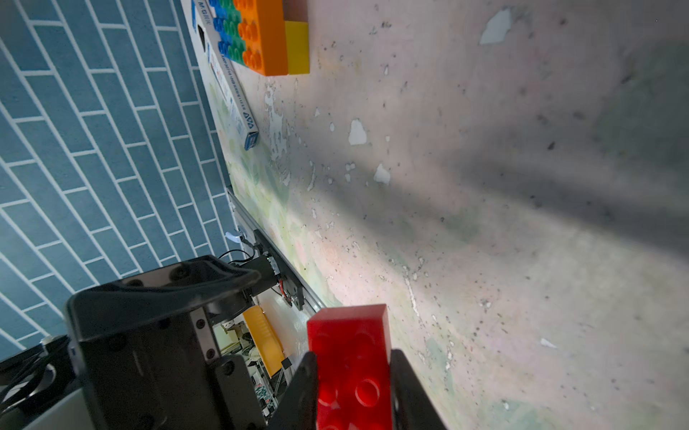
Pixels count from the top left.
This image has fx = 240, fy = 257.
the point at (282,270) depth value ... 449 mm
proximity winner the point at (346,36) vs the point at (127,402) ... the point at (127,402)
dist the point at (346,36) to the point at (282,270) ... 370 mm
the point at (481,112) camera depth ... 111 mm
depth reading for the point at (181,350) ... 134 mm
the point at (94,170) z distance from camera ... 490 mm
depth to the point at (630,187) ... 82 mm
